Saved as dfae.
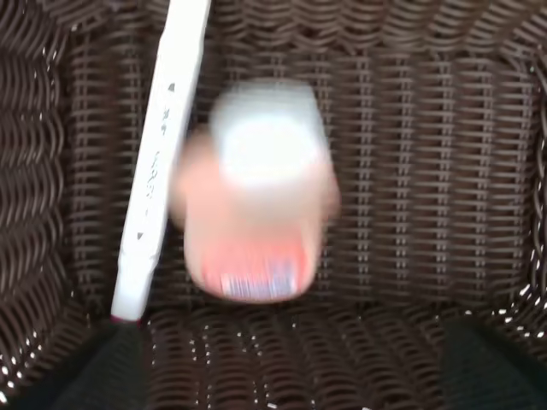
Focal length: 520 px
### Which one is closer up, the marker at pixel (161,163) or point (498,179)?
the marker at pixel (161,163)

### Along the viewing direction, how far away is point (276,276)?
22.8cm

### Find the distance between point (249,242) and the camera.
22.5cm

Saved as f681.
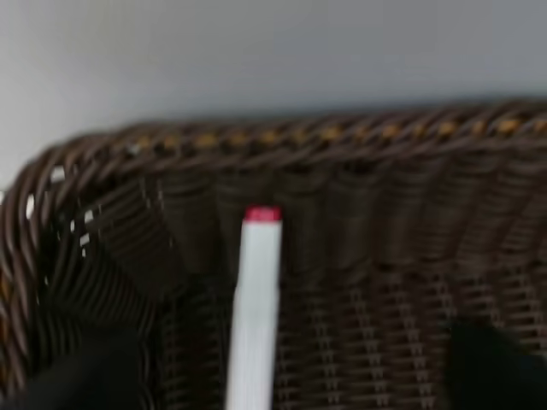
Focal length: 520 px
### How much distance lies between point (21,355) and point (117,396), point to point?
12.2cm

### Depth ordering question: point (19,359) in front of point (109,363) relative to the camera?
no

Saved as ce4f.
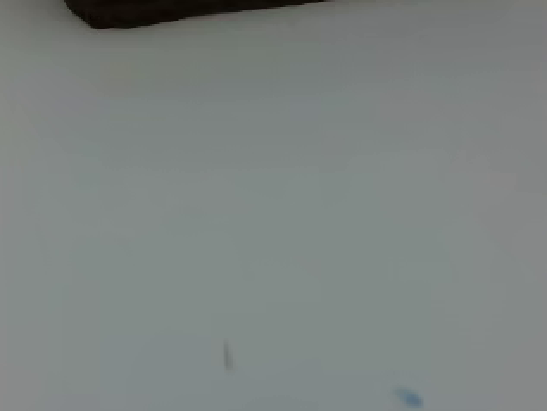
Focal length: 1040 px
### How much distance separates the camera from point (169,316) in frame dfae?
26.3cm

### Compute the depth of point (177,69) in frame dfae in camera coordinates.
22.2cm

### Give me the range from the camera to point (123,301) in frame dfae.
22.5cm

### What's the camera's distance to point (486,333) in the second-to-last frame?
10.6cm

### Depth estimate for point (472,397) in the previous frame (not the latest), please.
10.3cm

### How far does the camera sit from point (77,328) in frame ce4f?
42.5cm

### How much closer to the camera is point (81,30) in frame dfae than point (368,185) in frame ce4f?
23.5cm

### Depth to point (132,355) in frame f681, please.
10.9cm

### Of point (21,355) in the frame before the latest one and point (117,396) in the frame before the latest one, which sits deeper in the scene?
point (21,355) in the frame before the latest one

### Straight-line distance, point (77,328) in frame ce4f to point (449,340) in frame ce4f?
15.4cm

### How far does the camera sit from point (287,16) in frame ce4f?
56.1cm

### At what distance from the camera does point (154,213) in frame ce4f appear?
46.8cm

